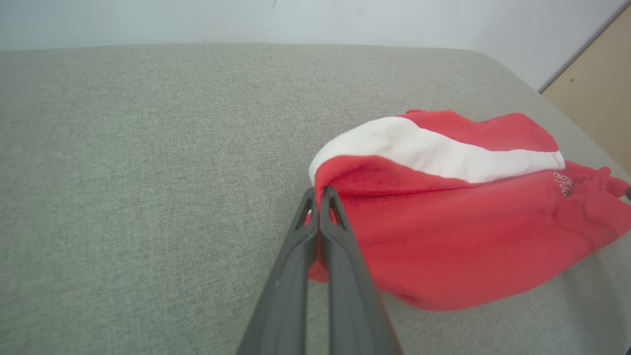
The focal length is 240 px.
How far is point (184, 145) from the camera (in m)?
0.180
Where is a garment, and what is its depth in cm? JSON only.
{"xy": [470, 242], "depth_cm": 17.4}
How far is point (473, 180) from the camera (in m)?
0.189
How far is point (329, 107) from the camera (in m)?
0.243
